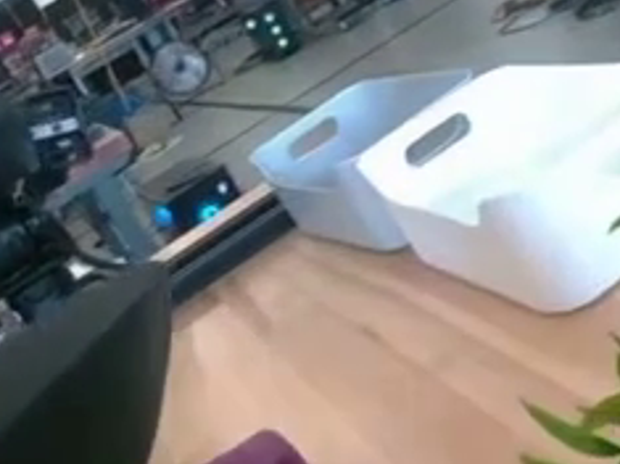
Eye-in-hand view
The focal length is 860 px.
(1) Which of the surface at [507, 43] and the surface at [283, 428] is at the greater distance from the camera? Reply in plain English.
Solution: Out of the surface at [507, 43] and the surface at [283, 428], the one further from the camera is the surface at [507, 43].
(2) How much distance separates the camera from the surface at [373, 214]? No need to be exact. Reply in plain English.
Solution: Along the camera's viewing axis, the surface at [373, 214] is 0.6 metres out.
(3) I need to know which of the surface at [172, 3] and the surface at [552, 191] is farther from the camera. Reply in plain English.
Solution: As for the surface at [172, 3] and the surface at [552, 191], the farther away is the surface at [172, 3].
